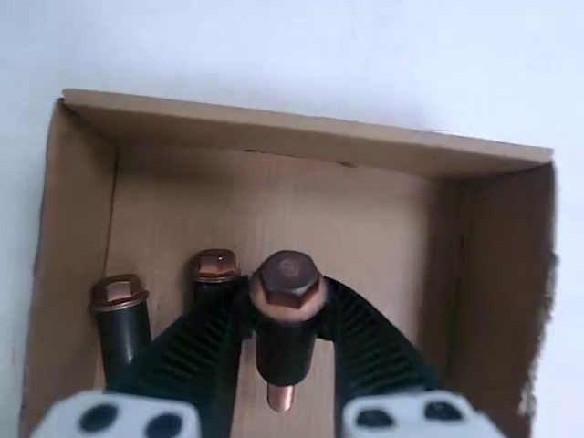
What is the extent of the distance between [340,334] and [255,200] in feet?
0.286

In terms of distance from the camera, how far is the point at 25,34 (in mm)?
169

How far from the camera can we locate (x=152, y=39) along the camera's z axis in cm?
17.4

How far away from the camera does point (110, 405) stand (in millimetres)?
75

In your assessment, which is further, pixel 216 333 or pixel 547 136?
pixel 547 136

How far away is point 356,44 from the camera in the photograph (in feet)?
0.603

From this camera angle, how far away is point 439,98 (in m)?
0.188

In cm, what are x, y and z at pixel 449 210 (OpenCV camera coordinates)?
(6.8, -0.4, 18.7)

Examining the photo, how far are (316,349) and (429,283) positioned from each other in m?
0.059

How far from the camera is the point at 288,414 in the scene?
0.182 m

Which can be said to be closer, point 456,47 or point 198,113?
point 198,113

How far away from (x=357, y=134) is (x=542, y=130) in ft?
0.374

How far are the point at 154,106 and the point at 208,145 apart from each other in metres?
0.043

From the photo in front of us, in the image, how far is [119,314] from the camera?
154 mm

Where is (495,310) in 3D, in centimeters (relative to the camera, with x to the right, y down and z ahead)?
(7.7, 3.6, 16.2)

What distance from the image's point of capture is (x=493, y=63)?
191mm

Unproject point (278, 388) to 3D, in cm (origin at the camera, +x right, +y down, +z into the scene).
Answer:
(-0.7, 5.7, 13.8)

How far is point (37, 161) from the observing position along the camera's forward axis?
170 mm

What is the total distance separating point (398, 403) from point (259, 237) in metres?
0.110

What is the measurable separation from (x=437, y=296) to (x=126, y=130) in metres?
0.148

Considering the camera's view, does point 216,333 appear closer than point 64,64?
Yes
